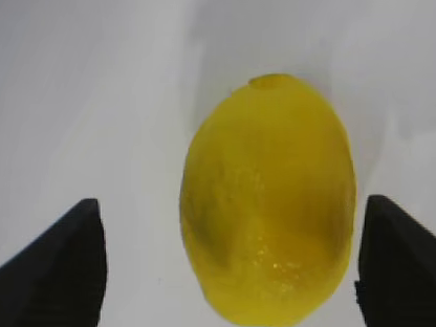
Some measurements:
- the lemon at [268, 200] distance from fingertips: 0.014 metres
